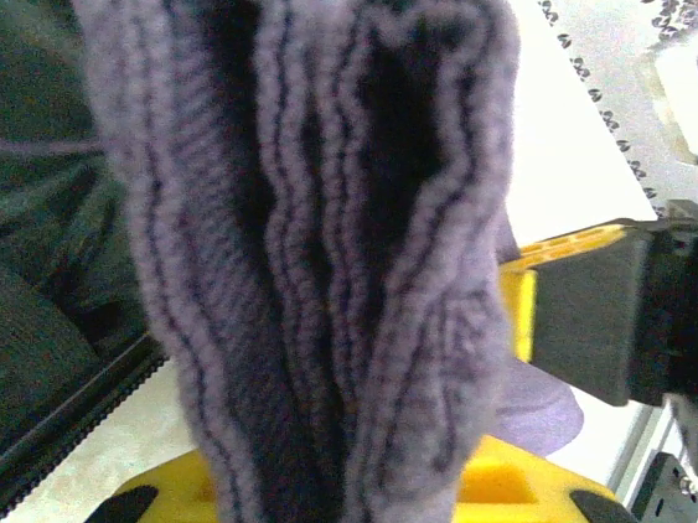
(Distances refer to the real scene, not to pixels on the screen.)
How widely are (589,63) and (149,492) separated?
488mm

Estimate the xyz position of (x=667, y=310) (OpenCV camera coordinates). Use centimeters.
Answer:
(10.1, 1.6, 15.1)

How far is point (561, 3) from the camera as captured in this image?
0.41m

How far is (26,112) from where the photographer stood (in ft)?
0.68

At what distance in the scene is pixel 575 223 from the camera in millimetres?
379

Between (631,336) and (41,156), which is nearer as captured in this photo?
(631,336)

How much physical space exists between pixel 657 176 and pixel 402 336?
514mm

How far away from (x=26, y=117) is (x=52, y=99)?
0.01m

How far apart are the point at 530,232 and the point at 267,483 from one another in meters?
0.33

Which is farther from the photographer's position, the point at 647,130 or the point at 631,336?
the point at 647,130

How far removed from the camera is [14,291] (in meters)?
0.20

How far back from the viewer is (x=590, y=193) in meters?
0.39

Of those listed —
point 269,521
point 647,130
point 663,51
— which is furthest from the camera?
point 647,130

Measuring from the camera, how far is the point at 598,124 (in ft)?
1.39

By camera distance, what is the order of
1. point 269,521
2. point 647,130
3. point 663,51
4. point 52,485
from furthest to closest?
point 647,130
point 52,485
point 663,51
point 269,521

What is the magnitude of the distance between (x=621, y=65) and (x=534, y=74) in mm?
110

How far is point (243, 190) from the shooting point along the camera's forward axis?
5.4 cm

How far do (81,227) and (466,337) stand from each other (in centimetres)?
21.2

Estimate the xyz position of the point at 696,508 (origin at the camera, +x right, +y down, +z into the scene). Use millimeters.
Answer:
(304, 216, 417)

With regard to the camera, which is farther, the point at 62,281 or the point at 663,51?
the point at 62,281

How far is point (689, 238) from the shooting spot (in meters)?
0.15

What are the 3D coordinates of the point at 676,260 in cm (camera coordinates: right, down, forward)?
(10.1, 0.0, 14.7)

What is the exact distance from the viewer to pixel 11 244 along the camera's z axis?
200mm
